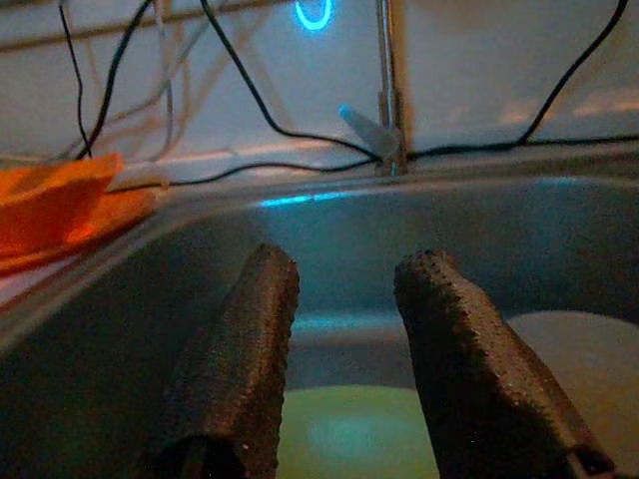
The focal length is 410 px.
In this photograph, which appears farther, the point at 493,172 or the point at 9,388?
the point at 493,172

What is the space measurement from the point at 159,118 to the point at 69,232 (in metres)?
0.208

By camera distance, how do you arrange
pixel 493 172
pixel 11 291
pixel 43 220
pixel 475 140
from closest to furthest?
pixel 11 291
pixel 43 220
pixel 493 172
pixel 475 140

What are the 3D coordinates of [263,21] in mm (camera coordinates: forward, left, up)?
(442, 62, 235)

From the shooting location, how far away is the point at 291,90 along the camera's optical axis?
47.3 cm

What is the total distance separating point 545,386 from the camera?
0.197ft

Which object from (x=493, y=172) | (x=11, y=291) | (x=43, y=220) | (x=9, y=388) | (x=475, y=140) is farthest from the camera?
(x=475, y=140)

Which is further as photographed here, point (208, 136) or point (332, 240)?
point (208, 136)

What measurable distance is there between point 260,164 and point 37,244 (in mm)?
254

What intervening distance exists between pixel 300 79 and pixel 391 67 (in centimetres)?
11.0

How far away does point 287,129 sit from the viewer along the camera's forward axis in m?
0.495

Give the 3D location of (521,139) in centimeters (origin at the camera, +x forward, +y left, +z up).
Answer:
(47.5, -24.0, 11.3)

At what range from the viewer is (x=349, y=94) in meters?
0.462

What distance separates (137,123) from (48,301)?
31.0cm

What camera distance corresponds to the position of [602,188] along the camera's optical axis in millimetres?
364

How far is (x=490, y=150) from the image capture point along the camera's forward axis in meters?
0.480

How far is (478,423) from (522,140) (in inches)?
19.06

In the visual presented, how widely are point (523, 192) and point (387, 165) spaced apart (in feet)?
0.464

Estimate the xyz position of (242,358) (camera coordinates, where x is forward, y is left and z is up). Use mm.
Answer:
(63, 12, -20)

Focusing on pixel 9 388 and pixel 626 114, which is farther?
pixel 626 114

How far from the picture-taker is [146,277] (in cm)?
35.8

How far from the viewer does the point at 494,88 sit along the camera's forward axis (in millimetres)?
463

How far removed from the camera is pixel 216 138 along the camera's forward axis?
51.1 centimetres
